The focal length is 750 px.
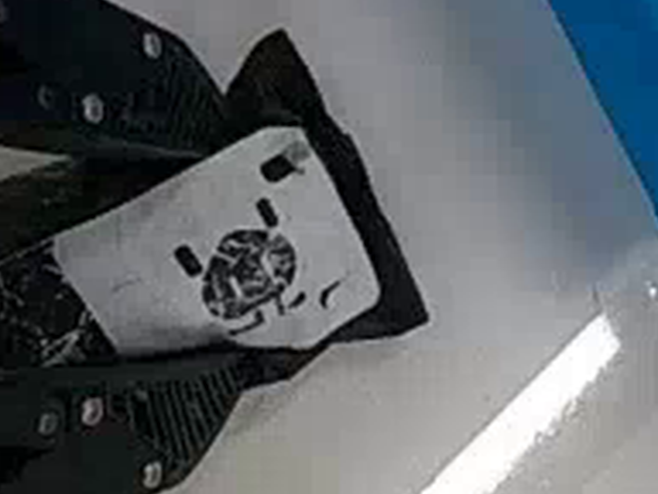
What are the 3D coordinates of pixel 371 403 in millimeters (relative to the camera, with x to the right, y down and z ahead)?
(17, 59, 282)

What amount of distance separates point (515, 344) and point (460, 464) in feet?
0.177

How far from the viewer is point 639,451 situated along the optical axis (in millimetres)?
328

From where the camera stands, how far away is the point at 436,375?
293 millimetres

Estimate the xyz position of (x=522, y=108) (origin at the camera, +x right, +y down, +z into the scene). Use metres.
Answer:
(0.082, -0.060, 0.310)

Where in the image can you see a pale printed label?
[155, 265]

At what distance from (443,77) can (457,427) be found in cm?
14.1

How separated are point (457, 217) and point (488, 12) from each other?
0.089 m

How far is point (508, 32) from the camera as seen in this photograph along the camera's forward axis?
31.0cm

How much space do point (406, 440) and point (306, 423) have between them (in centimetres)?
4.1

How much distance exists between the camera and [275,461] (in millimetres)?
269

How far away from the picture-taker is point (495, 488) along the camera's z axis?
0.980 ft

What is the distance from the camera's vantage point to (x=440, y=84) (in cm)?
29.7

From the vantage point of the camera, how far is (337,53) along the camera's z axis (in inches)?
11.23

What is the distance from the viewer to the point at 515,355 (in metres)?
0.305
